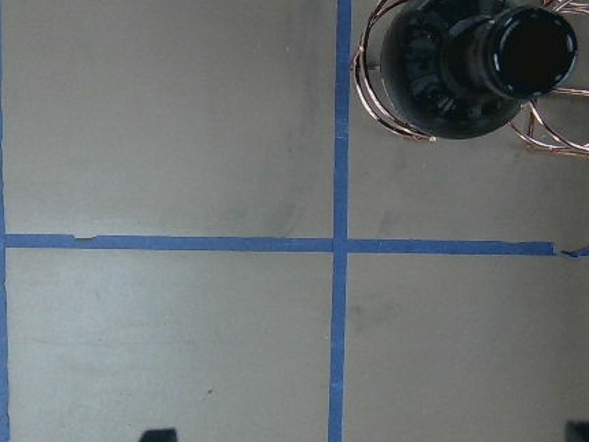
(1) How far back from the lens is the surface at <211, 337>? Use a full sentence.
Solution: The surface at <211, 337> sits 0.46 metres from the camera.
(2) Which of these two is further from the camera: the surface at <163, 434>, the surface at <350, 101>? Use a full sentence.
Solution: As for the surface at <163, 434> and the surface at <350, 101>, the farther away is the surface at <350, 101>.
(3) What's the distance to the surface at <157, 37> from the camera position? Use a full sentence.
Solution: Looking through the camera, the surface at <157, 37> is about 0.44 metres away.
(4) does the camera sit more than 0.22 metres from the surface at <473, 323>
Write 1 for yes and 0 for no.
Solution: 1
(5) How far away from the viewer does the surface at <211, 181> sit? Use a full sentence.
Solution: The camera is separated from the surface at <211, 181> by 0.45 metres.
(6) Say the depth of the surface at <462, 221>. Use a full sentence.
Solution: Seen from the camera, the surface at <462, 221> lies at a depth of 0.45 metres.
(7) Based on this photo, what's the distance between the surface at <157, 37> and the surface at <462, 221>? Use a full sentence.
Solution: In the real scene, the surface at <157, 37> and the surface at <462, 221> are separated by 0.25 metres, point to point.
